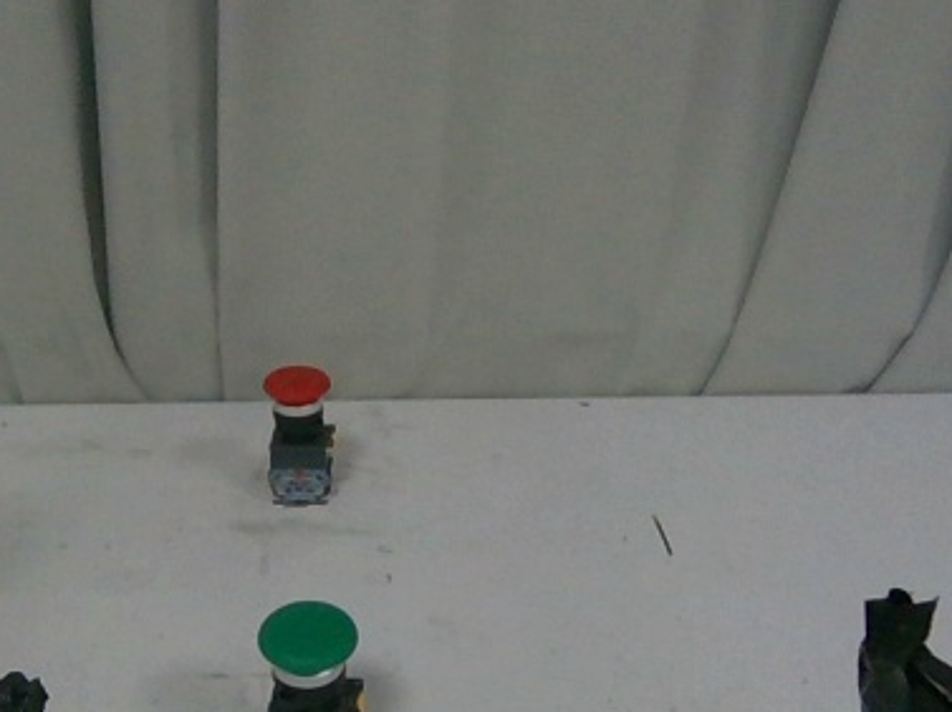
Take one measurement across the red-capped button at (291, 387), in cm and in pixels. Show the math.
True size ≈ 3.7 cm
Edge pixels: (263, 387), (329, 387)
Size in the image = 329 − 263 = 66 px
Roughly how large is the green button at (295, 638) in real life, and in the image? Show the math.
True size ≈ 3.8 cm
Edge pixels: (258, 638), (357, 638)
Size in the image = 357 − 258 = 99 px
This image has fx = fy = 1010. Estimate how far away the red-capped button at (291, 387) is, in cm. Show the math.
Distance = focal length × true size ÷ size in the image = 1010 × 3.7 ÷ 66 = 56.6 cm
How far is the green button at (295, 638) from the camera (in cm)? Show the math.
Distance = focal length × true size ÷ size in the image = 1010 × 3.8 ÷ 99 = 38.8 cm
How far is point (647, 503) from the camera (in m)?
0.595
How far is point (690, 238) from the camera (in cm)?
61.8
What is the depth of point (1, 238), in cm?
61.5
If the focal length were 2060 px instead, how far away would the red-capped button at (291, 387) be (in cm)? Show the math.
Distance = focal length × true size ÷ size in the image = 2060 × 3.7 ÷ 66 = 115.5 cm
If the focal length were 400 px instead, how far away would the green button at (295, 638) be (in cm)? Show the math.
Distance = focal length × true size ÷ size in the image = 400 × 3.8 ÷ 99 = 15.4 cm
